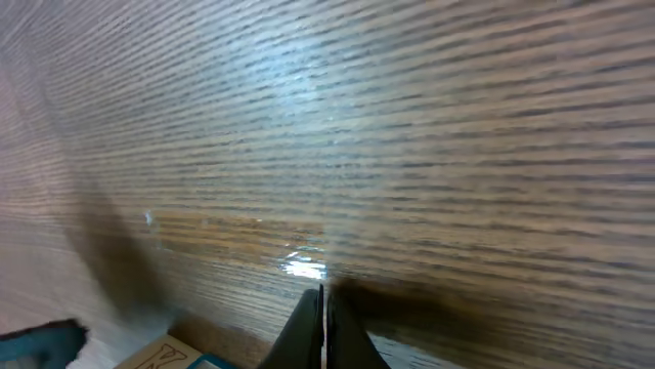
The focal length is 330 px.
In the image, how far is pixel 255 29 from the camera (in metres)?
0.09

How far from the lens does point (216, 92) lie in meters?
0.10

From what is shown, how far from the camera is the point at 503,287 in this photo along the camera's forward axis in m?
0.07

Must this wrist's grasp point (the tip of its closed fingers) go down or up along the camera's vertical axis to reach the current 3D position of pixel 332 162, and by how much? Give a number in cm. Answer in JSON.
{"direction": "up", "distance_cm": 4.0}

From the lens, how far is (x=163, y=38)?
0.353ft

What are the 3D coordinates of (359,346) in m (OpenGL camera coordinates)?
(0.007, -0.030, -0.061)

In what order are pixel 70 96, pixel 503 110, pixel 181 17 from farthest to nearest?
pixel 70 96
pixel 181 17
pixel 503 110

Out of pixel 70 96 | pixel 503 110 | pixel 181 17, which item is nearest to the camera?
pixel 503 110

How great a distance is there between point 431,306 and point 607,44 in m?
0.06

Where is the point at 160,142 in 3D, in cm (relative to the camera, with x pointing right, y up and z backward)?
(-6.1, 1.5, -12.3)

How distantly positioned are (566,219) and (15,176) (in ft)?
0.97

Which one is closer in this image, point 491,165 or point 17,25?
point 491,165

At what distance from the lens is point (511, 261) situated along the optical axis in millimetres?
69

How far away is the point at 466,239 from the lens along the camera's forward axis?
7.3cm

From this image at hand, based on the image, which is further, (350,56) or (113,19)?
(113,19)

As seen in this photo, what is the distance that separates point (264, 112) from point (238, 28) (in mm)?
24

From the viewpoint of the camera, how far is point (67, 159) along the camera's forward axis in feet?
0.56

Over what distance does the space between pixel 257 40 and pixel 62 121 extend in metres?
0.13

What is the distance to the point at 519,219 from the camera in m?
0.07

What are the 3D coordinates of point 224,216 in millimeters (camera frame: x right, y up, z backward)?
(-34, -11, -115)

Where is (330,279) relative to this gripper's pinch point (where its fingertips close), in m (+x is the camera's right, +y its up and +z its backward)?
(0.002, 0.007, -0.002)

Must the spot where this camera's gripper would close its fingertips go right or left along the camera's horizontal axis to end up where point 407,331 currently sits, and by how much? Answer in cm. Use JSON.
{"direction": "right", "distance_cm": 2.2}

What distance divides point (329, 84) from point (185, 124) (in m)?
0.06

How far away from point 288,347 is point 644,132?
0.07m

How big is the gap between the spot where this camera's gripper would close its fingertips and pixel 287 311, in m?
0.02

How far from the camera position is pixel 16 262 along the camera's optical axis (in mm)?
272

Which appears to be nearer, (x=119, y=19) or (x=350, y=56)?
(x=350, y=56)
